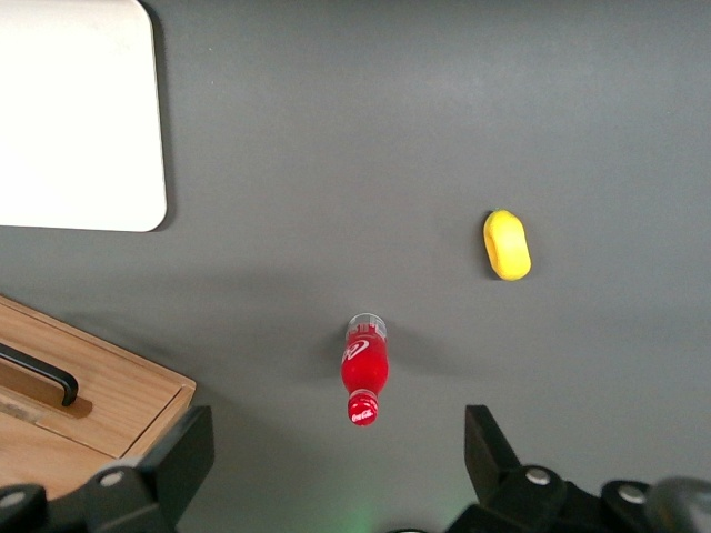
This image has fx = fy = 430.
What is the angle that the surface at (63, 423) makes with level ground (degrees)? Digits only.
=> 88
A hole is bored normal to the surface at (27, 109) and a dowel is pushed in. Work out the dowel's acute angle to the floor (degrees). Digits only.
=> 90
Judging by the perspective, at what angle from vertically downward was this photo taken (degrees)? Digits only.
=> 15
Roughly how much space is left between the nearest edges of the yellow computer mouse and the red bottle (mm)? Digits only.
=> 149
